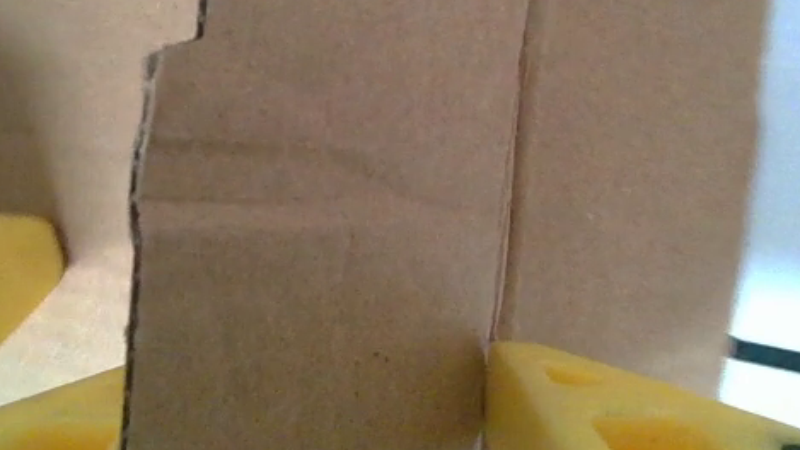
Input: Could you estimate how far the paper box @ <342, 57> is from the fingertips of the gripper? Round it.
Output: 5cm.
